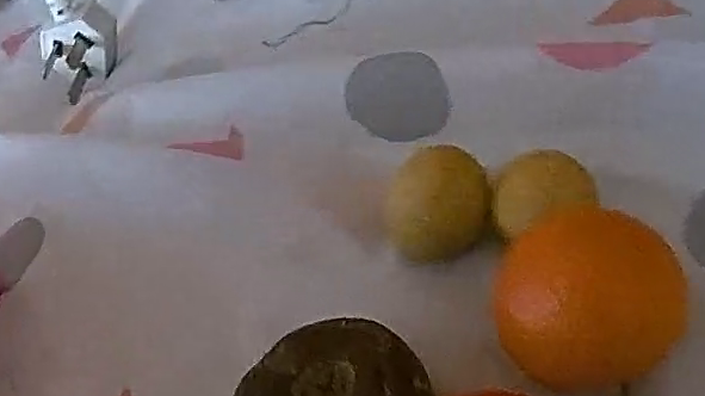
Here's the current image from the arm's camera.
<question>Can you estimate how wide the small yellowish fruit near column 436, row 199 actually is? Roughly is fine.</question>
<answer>To fit around the small yellowish fruit near column 436, row 199, the fingers should spread 1 inch.</answer>
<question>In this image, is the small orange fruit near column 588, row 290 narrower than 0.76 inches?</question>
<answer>no</answer>
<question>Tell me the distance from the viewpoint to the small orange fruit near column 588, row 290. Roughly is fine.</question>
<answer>The distance between the camera and the small orange fruit near column 588, row 290 comes out to 5 inches.</answer>
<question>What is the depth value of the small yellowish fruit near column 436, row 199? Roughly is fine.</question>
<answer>The estimated depth of the small yellowish fruit near column 436, row 199 from the camera is 7 inches.</answer>
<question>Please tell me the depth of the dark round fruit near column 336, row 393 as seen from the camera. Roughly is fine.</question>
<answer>The camera sees the dark round fruit near column 336, row 393 at a depth of 5 inches.</answer>
